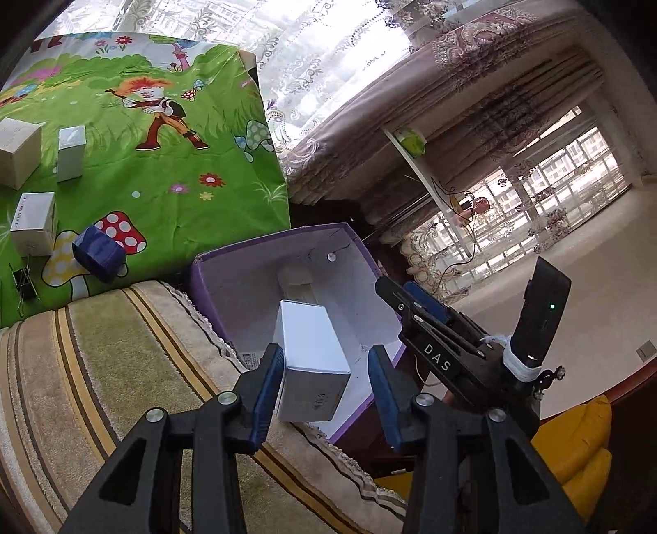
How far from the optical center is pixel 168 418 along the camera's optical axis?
0.212 ft

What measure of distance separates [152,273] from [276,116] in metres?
0.938

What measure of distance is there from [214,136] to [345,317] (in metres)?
0.418

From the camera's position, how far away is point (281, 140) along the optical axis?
104.4 centimetres

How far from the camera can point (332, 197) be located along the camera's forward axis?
1.558 metres

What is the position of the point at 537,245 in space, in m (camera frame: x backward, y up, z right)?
(-1.261, 0.265, 1.465)

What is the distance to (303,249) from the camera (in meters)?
0.467

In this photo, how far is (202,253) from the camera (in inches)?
9.17

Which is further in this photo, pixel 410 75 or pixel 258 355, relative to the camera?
pixel 410 75

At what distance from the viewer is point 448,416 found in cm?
6.8

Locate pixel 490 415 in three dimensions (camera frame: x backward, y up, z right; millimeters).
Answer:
(-65, -46, 58)

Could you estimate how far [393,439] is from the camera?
2.77 inches

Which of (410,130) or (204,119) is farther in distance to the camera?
(410,130)

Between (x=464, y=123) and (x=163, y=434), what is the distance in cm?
174.8

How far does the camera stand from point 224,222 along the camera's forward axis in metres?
0.277

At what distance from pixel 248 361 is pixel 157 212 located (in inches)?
8.16

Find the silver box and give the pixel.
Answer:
[310,349]

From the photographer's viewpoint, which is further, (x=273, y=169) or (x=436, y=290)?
(x=436, y=290)
